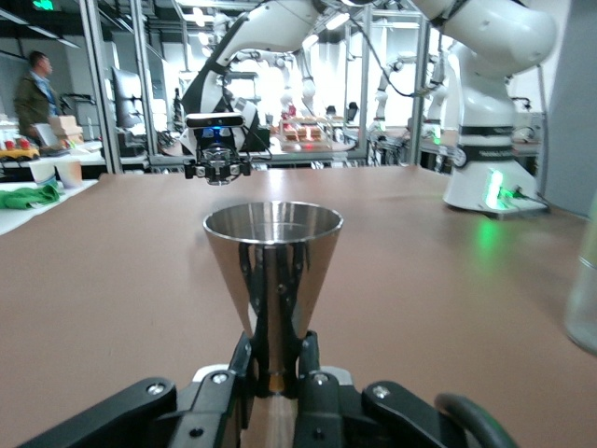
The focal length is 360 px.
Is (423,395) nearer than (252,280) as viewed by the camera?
No

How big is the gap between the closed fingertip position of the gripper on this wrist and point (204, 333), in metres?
0.24

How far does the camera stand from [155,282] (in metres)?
0.49

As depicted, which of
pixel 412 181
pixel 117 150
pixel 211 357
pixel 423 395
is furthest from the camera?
pixel 117 150

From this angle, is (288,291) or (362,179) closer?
(288,291)

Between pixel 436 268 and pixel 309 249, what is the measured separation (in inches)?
18.62

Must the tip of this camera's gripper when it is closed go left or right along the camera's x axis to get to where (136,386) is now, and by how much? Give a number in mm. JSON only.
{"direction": "left", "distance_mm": 42}

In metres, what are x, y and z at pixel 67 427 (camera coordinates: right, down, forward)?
(-0.061, 0.052, 0.094)

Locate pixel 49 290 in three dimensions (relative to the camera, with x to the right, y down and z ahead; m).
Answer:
(-0.332, 0.083, 0.473)

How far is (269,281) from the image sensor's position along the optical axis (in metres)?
0.11

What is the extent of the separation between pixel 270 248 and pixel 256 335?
1.44 inches

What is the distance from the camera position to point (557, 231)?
2.258 ft

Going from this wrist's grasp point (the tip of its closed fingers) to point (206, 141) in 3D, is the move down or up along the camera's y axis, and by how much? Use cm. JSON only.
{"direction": "up", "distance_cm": 22.2}

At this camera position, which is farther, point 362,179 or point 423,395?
point 362,179

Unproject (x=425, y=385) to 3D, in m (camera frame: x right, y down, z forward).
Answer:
(0.106, 0.134, 0.307)

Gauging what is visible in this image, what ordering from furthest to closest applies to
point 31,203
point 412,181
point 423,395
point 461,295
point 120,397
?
1. point 412,181
2. point 31,203
3. point 461,295
4. point 423,395
5. point 120,397

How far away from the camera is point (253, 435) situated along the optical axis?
137 millimetres

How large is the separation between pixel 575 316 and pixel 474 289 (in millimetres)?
121

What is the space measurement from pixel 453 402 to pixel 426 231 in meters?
0.63

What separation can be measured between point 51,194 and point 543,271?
115.3 centimetres

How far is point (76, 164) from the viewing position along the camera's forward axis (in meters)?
1.17

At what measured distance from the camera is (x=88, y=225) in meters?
0.75

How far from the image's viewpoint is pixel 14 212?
885 millimetres

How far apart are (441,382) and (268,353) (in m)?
0.24

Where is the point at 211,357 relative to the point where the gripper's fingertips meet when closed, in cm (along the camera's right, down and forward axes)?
(-7.6, 6.1, 18.0)

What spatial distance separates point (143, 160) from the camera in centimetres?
184.8

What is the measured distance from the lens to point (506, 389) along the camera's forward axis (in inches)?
11.84
